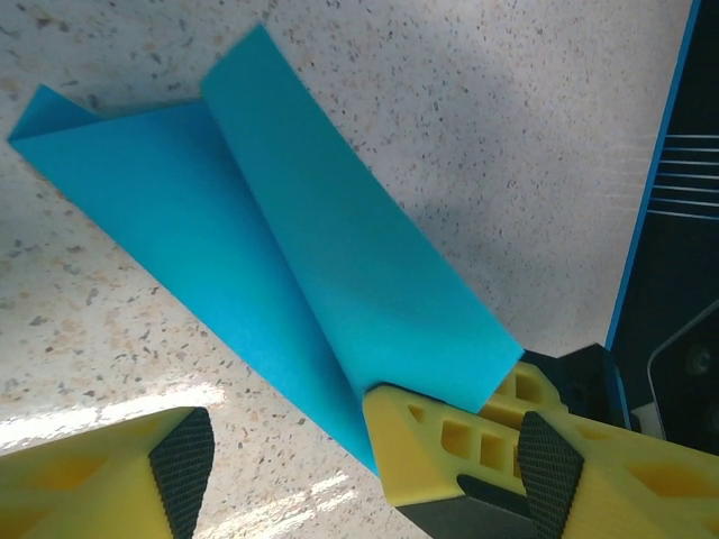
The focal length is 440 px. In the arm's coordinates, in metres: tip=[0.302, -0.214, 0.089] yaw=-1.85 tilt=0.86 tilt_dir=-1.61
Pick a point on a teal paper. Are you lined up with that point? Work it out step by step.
Teal paper: pixel (243, 253)
Where the gripper would land, going straight down: (188, 327)
Error right in the picture ≈ 0.016 m
Error up in the picture ≈ 0.024 m
Picture right, in the arm's axes = (cos(yaw), sin(yaw)) = (cos(-1.85), sin(-1.85)) = (-0.276, -0.961)
Picture up, in the arm's axes = (-sin(yaw), cos(yaw)) = (0.961, -0.276)
Move = error right * picture right + error up * picture up = 0.016 * (-0.276, -0.961) + 0.024 * (0.961, -0.276) = (0.019, -0.022) m
New position = tip + move = (0.302, -0.214) + (0.019, -0.022) = (0.321, -0.236) m
Length of the move = sqrt(0.019^2 + (-0.022)^2) = 0.029 m
Lined up (within 0.02 m)? 0.029 >= 0.02, so no
